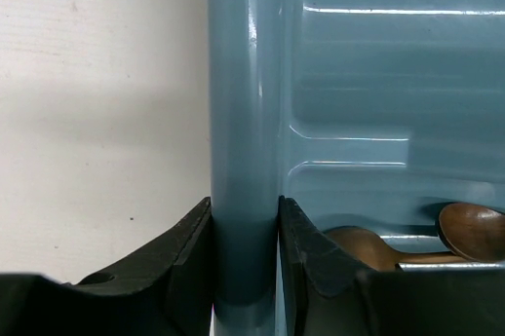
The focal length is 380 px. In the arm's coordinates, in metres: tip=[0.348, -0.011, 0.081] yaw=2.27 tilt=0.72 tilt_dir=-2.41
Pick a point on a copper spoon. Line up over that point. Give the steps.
Copper spoon: pixel (364, 245)
Going straight down, the gripper lands at: (247, 205)
Error right in the image ≈ 0.056 m
Error up in the image ≈ -0.034 m
Image right, in the arm's axes = (cos(yaw), sin(yaw)) = (cos(2.27), sin(2.27)) = (-0.644, 0.765)
Image up, in the arm's axes = (-sin(yaw), cos(yaw)) = (-0.765, -0.644)
Move = error right * image right + error up * image up = 0.056 * (-0.644, 0.765) + (-0.034) * (-0.765, -0.644) = (-0.010, 0.065) m
Target = tip + move = (0.348, -0.011) + (-0.010, 0.065) = (0.338, 0.054) m
Length of the move = sqrt((-0.010)^2 + 0.065^2) = 0.066 m
Lined up already (within 0.02 m)? 0.066 >= 0.02, so no
